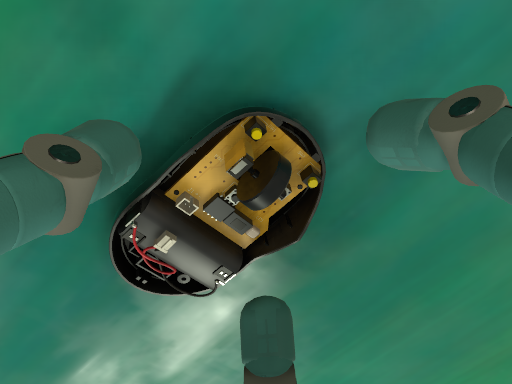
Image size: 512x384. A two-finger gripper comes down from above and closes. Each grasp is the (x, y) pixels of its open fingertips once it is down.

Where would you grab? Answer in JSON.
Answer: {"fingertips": [[127, 154], [283, 256]]}

